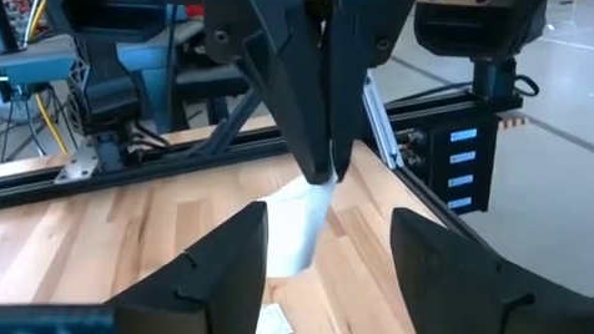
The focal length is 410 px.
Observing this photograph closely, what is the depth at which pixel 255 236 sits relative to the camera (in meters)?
0.092

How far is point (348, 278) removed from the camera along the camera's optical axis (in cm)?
35.8

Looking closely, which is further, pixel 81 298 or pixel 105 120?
pixel 105 120

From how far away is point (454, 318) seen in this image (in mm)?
75

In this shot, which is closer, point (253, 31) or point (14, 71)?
point (253, 31)

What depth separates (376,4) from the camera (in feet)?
0.409

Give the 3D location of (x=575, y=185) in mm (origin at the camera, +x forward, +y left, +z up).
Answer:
(1838, -1262, -81)

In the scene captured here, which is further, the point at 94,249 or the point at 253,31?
the point at 94,249

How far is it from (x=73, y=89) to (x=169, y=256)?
0.848 feet

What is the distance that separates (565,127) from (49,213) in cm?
263.8

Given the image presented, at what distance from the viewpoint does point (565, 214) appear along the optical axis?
1669mm

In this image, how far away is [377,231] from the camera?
414 millimetres

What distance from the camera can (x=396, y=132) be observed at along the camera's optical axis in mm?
627

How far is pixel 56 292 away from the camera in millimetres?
384

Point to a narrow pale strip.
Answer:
(300, 226)

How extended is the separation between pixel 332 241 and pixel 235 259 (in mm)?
338

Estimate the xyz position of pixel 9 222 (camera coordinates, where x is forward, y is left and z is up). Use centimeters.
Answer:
(50.9, 36.8, -7.1)

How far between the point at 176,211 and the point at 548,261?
56.67 inches
